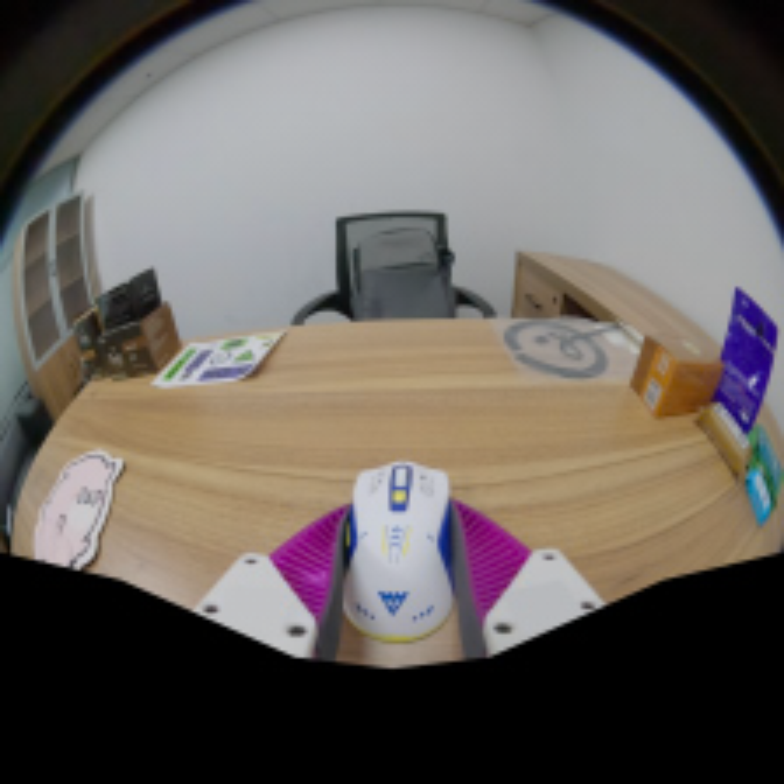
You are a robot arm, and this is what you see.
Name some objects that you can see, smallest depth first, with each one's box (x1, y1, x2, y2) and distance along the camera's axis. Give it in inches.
- white green printed sheet: [154, 332, 284, 388]; 15.9 in
- wooden cabinet: [511, 252, 718, 346]; 33.3 in
- black office chair: [290, 214, 497, 326]; 37.8 in

